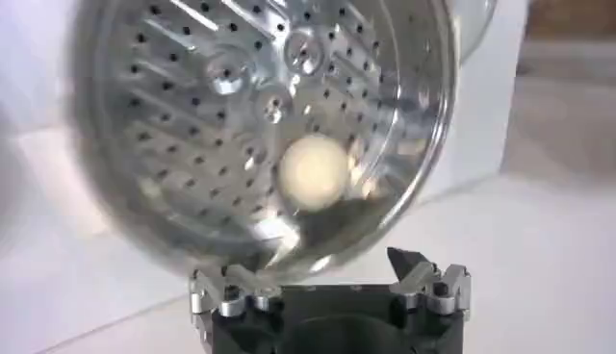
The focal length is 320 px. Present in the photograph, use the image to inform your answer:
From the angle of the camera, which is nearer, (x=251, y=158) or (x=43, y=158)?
(x=43, y=158)

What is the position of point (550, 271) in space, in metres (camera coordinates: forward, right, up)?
(0.457, 0.346, -0.128)

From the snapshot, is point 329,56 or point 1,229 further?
point 1,229

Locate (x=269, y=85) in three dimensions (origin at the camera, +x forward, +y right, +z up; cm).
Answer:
(28.4, -3.7, 8.7)

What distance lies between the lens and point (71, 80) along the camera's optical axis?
172 mm

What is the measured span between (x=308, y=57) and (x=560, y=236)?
0.517 m

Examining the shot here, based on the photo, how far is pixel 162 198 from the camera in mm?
282

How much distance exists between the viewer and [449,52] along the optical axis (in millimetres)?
273

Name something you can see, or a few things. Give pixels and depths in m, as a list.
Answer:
- baozi [313, 171]: 0.307 m
- steamer [192, 115]: 0.268 m

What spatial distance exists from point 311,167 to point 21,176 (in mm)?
324

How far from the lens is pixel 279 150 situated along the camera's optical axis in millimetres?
314

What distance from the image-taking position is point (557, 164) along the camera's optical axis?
0.732 m

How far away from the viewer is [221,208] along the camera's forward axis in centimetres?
31.1

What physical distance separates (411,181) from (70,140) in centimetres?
27.6

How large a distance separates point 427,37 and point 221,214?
0.252 metres

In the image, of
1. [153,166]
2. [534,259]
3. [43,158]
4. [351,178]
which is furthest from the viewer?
[534,259]

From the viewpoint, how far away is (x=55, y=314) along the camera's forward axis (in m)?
0.412

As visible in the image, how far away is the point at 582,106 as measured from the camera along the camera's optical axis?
102.3 centimetres
